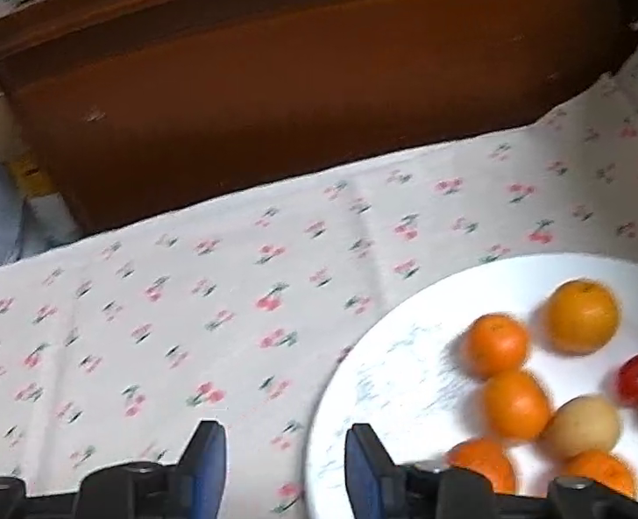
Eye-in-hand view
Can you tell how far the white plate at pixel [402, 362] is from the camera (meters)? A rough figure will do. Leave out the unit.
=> 0.30
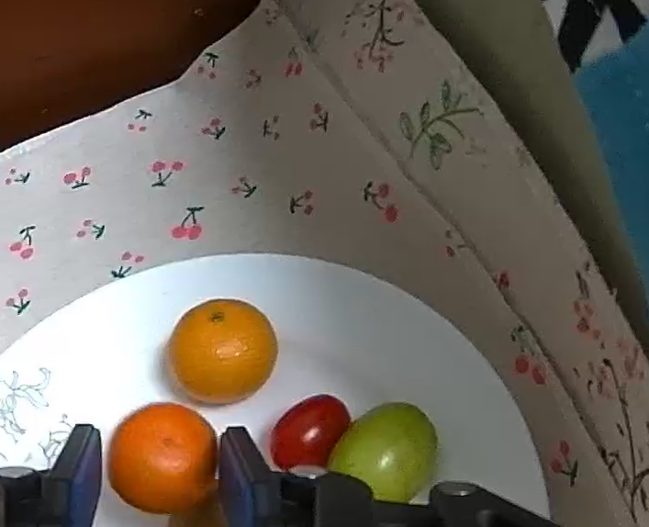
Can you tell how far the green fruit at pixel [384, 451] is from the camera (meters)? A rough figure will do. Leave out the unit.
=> 0.18
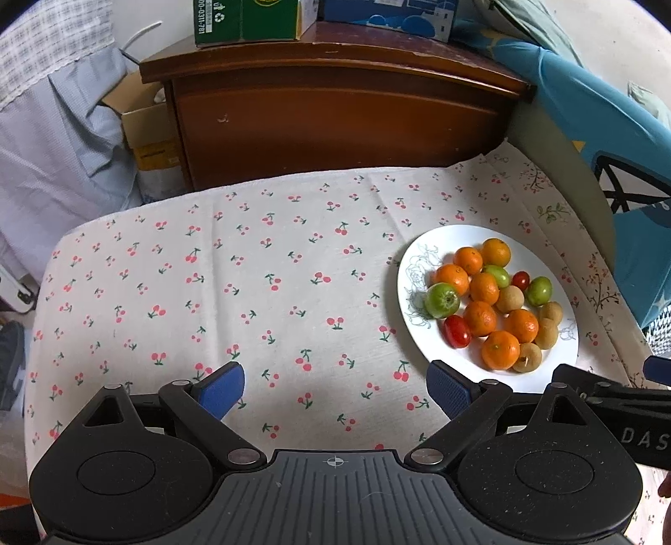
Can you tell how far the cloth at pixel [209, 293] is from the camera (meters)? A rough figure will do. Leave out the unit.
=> 0.26
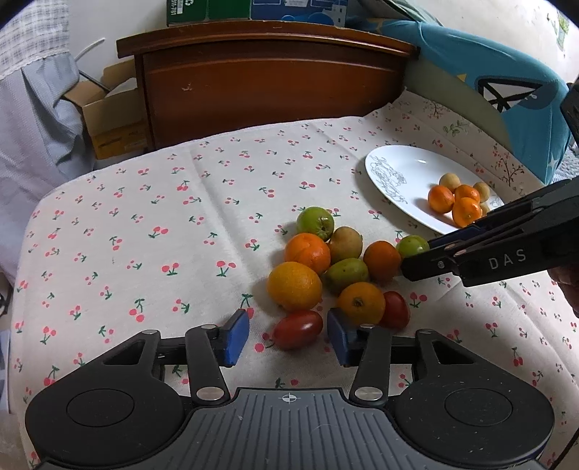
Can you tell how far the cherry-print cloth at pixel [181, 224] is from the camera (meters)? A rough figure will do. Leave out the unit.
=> 0.22
